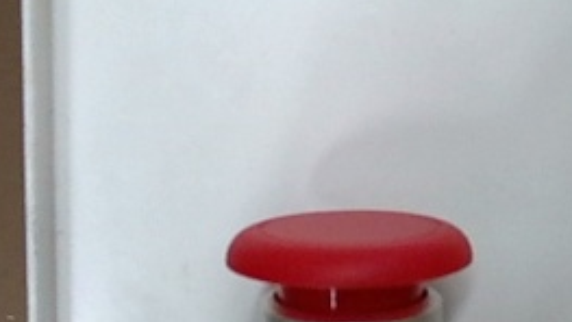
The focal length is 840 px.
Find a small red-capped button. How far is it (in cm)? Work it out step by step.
Pixel: (353, 264)
Edge pixels: (229, 266), (464, 266)
Size in pixels = 464 − 229 = 235 px
True size ≈ 3.8 cm
Distance from the camera = focal length × true size ÷ size in pixels = 840 × 3.8 ÷ 235 = 13.6 cm
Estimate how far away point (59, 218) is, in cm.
17.3
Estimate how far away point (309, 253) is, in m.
0.129
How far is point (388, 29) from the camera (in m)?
0.170
